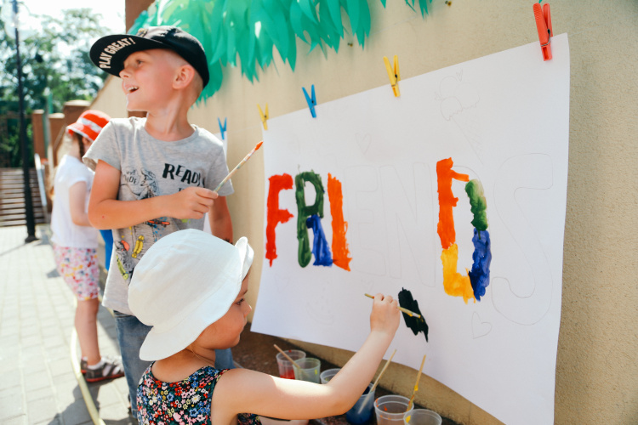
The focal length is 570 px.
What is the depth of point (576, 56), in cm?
90.7
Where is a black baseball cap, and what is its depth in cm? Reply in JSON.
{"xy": [148, 41], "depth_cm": 111.4}
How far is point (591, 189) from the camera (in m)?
0.91
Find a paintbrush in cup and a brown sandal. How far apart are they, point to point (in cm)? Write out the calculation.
Paintbrush in cup: at (375, 383), depth ≈ 108.3 cm
Brown sandal: at (104, 371), depth ≈ 183.0 cm
Gap across the image ≈ 82.3 cm
Depth gap = 183.0 - 108.3 = 74.7 cm
Straight-line distance = √(gap across the image² + depth gap²) = √(82.3² + 74.7²) = 111.1 cm
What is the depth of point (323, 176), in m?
1.28
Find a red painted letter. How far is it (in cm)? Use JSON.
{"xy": [276, 212], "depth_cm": 141.7}
